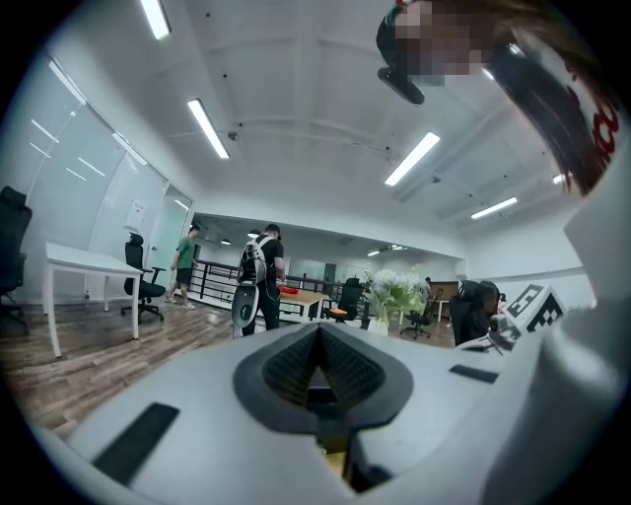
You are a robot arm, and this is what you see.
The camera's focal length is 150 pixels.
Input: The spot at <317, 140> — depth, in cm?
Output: about 254.9 cm
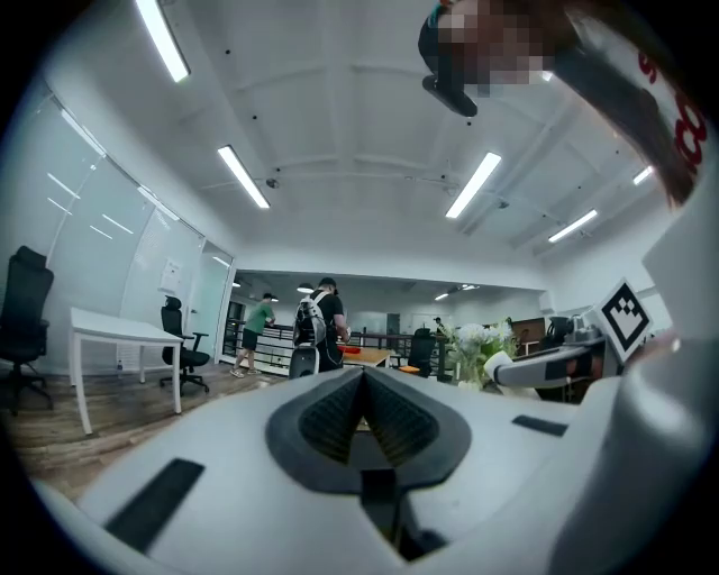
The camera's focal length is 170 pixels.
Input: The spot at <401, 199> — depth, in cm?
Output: about 313.9 cm
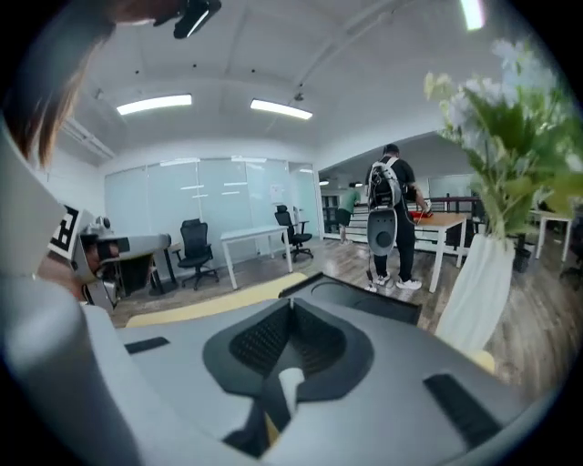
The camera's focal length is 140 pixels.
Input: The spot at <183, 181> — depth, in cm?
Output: about 223.3 cm
